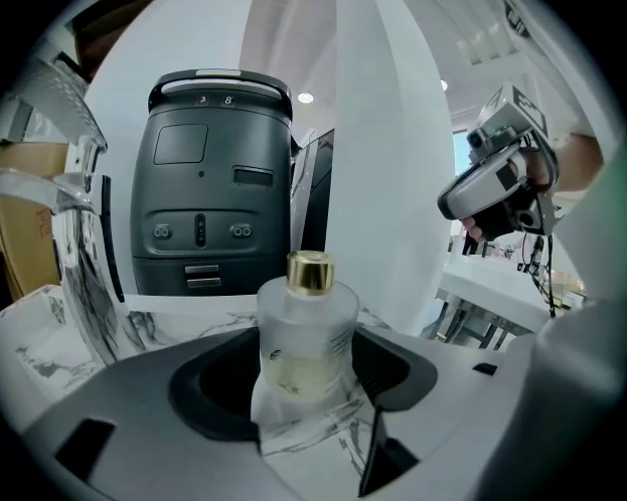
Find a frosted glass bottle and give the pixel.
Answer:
(304, 338)

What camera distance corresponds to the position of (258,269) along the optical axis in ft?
1.500

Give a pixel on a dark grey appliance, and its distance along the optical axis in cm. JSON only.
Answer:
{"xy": [211, 187], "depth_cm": 35.2}

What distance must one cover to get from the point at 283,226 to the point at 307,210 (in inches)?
10.84

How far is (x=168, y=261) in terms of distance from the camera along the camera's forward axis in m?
0.334

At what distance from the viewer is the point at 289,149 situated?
455 millimetres

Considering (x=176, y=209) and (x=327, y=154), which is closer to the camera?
(x=176, y=209)

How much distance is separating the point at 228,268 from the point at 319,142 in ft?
2.140

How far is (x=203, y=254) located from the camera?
0.376 m

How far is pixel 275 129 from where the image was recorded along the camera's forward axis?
38.8 centimetres

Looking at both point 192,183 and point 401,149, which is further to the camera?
point 192,183

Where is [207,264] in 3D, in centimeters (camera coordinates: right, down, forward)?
(-30.7, 3.9, 38.6)

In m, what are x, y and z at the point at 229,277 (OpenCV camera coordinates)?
(-0.253, 0.081, 0.421)

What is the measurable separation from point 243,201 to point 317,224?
13.32 inches

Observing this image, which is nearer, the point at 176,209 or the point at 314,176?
the point at 176,209

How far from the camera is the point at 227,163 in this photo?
13.94 inches

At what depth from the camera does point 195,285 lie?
14.91 inches

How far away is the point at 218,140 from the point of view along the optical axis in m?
0.325

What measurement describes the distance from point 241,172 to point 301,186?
42.7 cm
